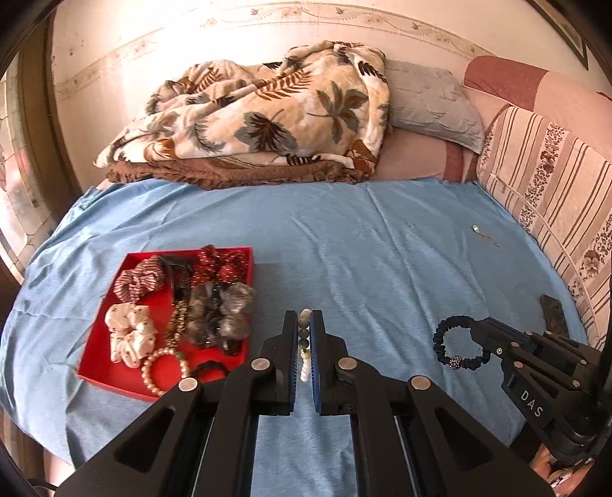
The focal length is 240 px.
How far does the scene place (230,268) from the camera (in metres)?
0.318

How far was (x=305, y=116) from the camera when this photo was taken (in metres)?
0.472

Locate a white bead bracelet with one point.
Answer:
(305, 345)

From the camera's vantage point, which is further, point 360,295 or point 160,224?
point 160,224

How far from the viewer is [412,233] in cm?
43.5

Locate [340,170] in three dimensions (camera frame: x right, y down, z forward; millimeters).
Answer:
(95, -223, 579)

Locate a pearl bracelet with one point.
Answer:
[163,369]

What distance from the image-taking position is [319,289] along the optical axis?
1.120ft

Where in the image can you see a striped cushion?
(555, 191)

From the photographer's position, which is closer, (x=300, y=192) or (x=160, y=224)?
(x=160, y=224)

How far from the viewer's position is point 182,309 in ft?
0.828

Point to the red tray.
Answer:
[95, 367]

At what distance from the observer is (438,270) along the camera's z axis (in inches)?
14.43

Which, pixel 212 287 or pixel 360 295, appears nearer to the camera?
pixel 212 287

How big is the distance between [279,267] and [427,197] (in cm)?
44.1

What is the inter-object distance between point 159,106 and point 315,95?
56.4 cm

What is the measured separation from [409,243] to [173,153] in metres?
0.591

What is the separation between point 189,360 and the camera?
24.1cm

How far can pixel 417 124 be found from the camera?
1.681ft

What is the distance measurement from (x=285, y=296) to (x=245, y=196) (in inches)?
11.93

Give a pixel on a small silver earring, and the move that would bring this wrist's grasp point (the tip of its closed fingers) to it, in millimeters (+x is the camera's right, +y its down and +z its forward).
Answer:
(482, 234), offset (424, -87, 306)

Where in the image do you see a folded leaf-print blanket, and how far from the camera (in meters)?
(260,118), 0.466 meters

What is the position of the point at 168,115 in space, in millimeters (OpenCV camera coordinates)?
(-379, -394, 491)
